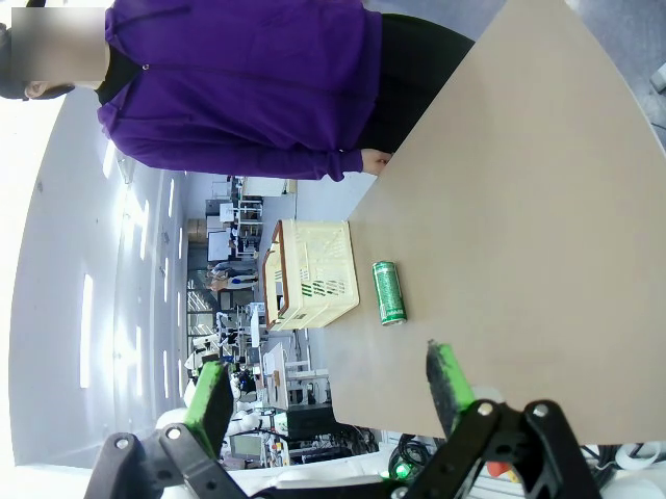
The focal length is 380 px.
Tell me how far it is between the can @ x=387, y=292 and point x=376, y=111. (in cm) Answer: 34.2 cm.
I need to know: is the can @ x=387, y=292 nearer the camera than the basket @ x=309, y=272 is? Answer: Yes.
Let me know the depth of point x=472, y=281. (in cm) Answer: 51.1 cm.
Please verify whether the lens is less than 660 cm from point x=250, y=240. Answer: Yes.
